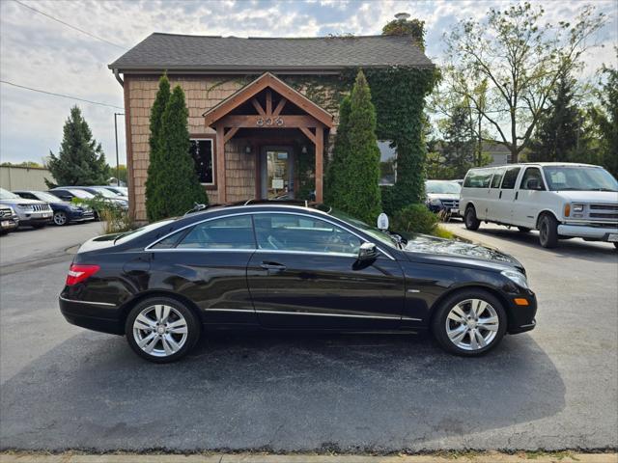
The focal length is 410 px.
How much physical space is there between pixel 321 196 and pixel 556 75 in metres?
28.2

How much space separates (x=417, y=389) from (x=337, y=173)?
6.85 meters

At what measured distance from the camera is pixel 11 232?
14.2 m

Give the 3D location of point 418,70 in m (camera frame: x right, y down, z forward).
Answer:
(3.01, -4.41, 11.32)

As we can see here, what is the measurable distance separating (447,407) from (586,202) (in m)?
8.15

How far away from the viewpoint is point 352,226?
3.96 metres

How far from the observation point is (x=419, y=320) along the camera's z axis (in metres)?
3.78

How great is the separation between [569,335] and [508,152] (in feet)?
203

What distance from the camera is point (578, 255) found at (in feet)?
29.5

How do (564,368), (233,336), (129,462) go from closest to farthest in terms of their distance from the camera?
(129,462), (564,368), (233,336)

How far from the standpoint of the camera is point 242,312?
12.4 ft

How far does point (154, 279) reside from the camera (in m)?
3.71

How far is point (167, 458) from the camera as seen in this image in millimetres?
2529

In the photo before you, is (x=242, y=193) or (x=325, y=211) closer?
(x=325, y=211)

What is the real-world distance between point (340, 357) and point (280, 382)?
0.70 m

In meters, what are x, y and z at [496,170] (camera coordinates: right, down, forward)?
(5.68, -1.85, 12.46)

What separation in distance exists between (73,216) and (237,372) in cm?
1572

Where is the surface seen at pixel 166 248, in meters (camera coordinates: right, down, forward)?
(-1.32, 0.16, 3.83)

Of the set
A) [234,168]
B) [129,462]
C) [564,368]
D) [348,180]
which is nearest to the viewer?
[129,462]

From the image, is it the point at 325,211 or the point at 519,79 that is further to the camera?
the point at 519,79

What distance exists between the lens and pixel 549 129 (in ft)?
88.4

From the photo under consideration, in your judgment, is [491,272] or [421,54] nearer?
[491,272]

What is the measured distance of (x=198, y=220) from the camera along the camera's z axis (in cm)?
394
